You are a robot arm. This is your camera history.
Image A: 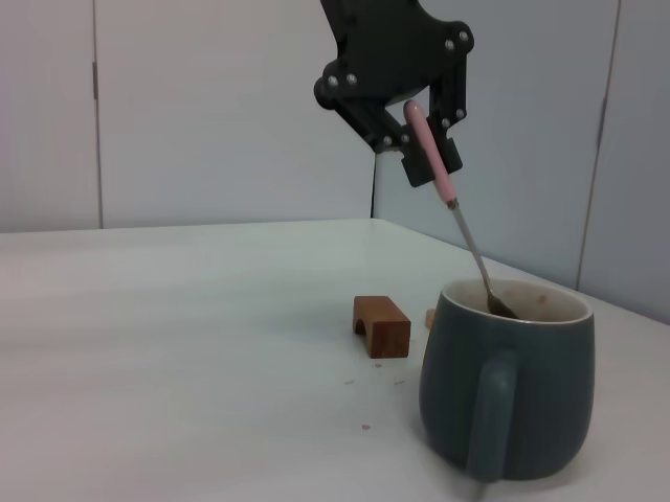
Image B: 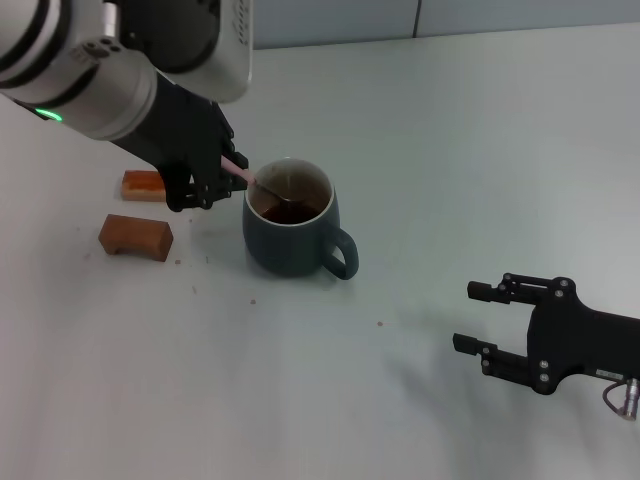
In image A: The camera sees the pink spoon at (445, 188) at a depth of 36.5cm.
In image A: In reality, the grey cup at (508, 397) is 8.9cm wide.
